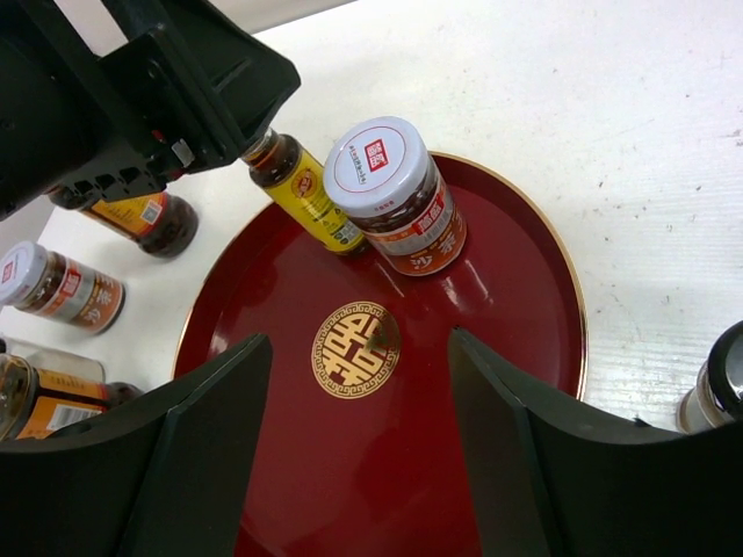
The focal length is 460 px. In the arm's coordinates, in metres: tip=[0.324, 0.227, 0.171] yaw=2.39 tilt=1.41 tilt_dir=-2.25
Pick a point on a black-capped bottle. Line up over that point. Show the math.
Black-capped bottle: at (721, 393)
Going straight down, the gripper lands at: (481, 427)
Offset right in the image: about 0.101 m
Offset up in the image: about -0.020 m (measured in the arm's xy plane; from this camera angle, the point appears above the landing spot)
Image right, in the arm's axes = (cos(yaw), sin(yaw)) = (cos(2.39), sin(2.39)) = (-0.731, 0.683)
Image up, in the arm's axes = (-sin(yaw), cos(yaw)) = (-0.683, -0.731)
Move = offset right * image right + offset up * image up = 0.101 * (-0.731, 0.683) + (-0.020) * (-0.683, -0.731) = (-0.060, 0.084) m
Target = tip + move = (0.324, 0.227) + (-0.060, 0.084) = (0.264, 0.311) m
Length of the move = sqrt((-0.060)^2 + 0.084^2) = 0.103 m
Lined up before moving (within 0.02 m)? 0.103 >= 0.02, so no
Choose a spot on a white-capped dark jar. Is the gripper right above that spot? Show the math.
White-capped dark jar: at (389, 192)
Going straight down, the gripper lands at: (481, 427)
Offset right in the image: about -0.007 m
Offset up in the image: about 0.103 m
Image right, in the arm's axes = (cos(yaw), sin(yaw)) = (cos(2.39), sin(2.39)) = (-0.731, 0.683)
Image up, in the arm's axes = (-sin(yaw), cos(yaw)) = (-0.683, -0.731)
Move = offset right * image right + offset up * image up = -0.007 * (-0.731, 0.683) + 0.103 * (-0.683, -0.731) = (-0.065, -0.080) m
Target = tip + move = (0.324, 0.227) + (-0.065, -0.080) = (0.259, 0.147) m
Length of the move = sqrt((-0.065)^2 + (-0.080)^2) = 0.103 m
Lined up (within 0.02 m)? 0.103 >= 0.02, so no
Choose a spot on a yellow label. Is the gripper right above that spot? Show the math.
Yellow label: at (304, 192)
Going straight down, the gripper lands at: (481, 427)
Offset right in the image: about -0.069 m
Offset up in the image: about 0.134 m
Image right, in the arm's axes = (cos(yaw), sin(yaw)) = (cos(2.39), sin(2.39)) = (-0.731, 0.683)
Image up, in the arm's axes = (-sin(yaw), cos(yaw)) = (-0.683, -0.731)
Move = offset right * image right + offset up * image up = -0.069 * (-0.731, 0.683) + 0.134 * (-0.683, -0.731) = (-0.041, -0.145) m
Target = tip + move = (0.324, 0.227) + (-0.041, -0.145) = (0.283, 0.082) m
Length of the move = sqrt((-0.041)^2 + (-0.145)^2) = 0.151 m
Lined up (within 0.02 m)? 0.151 >= 0.02, so no
